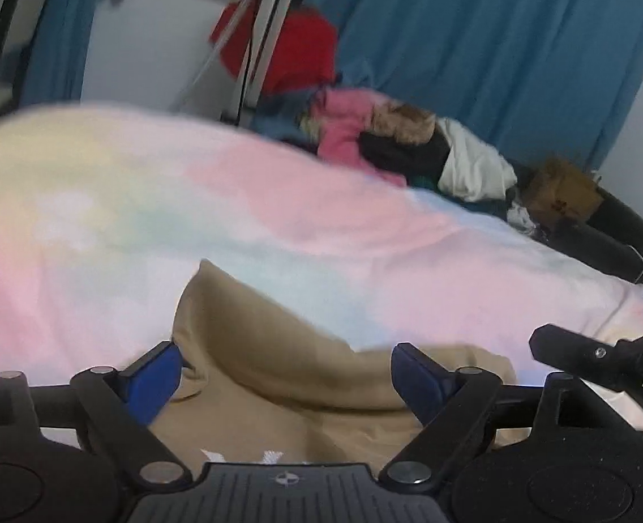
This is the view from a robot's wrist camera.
1. How far does the camera sit from the bed seen at (28, 250), in centimeters? Format: JSON
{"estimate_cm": 24.6}
2. need distance the spot at (382, 198) to the spot at (95, 211)
[centimeters] Format: JSON
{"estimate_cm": 37.0}
3. I'd like the distance from the camera to the spot at (382, 198). [centimeters] Format: JSON
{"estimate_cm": 56.1}
4. Checking: how far is the spot at (150, 514) from my camera right now, in centimeters? Format: JSON
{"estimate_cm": 4.9}
